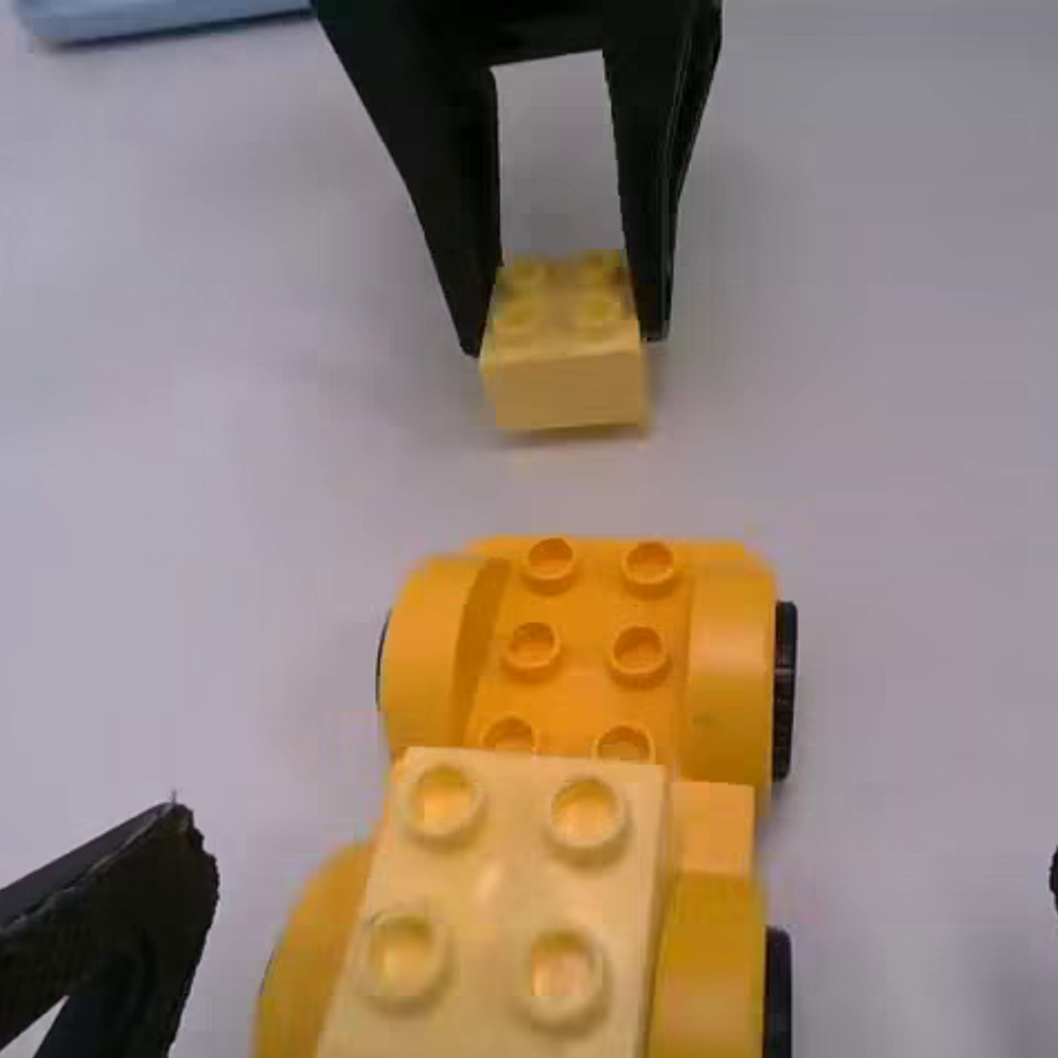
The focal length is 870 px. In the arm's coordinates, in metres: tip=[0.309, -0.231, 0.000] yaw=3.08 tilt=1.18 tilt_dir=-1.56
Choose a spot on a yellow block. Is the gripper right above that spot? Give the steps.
Yellow block: at (561, 356)
Spot straight below the gripper: (625, 856)
Error right in the picture ≈ -0.013 m
Error up in the picture ≈ 0.102 m
Picture right, in the arm's axes = (cos(yaw), sin(yaw)) = (cos(3.08), sin(3.08)) = (-0.998, 0.062)
Picture up, in the arm's axes = (-sin(yaw), cos(yaw)) = (-0.062, -0.998)
Move = error right × picture right + error up × picture up = -0.013 × (-0.998, 0.062) + 0.102 × (-0.062, -0.998) = (0.007, -0.103) m
Target = tip + move = (0.309, -0.231) + (0.007, -0.103) = (0.316, -0.334) m
Distance to move = √(0.007² + (-0.103)²) = 0.103 m
Lined up (within 0.02 m)? 0.103 ≥ 0.02, so no
